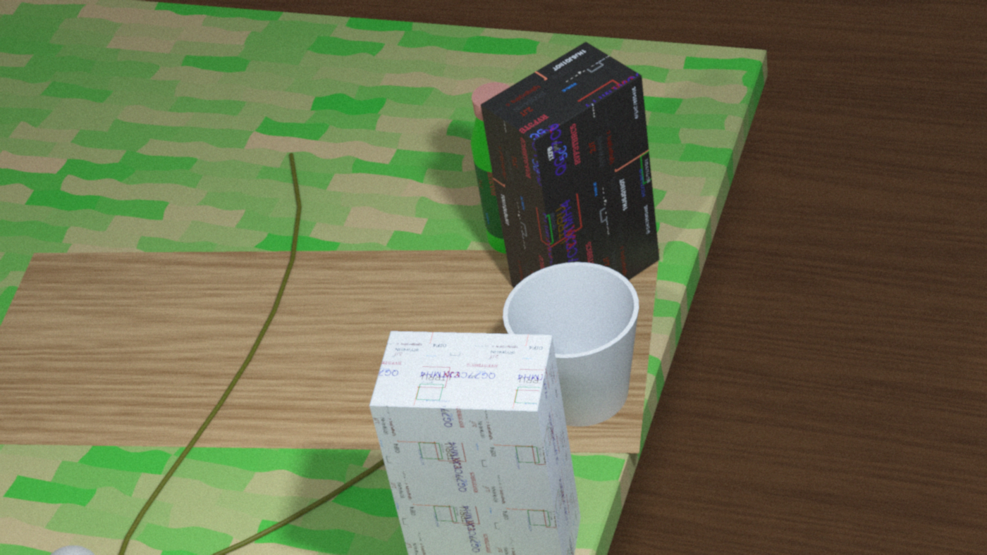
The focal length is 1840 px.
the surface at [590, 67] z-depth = 1.27 meters
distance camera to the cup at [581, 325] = 1.28 meters
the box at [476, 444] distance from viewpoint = 1.07 meters
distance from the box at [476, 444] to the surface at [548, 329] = 0.22 meters
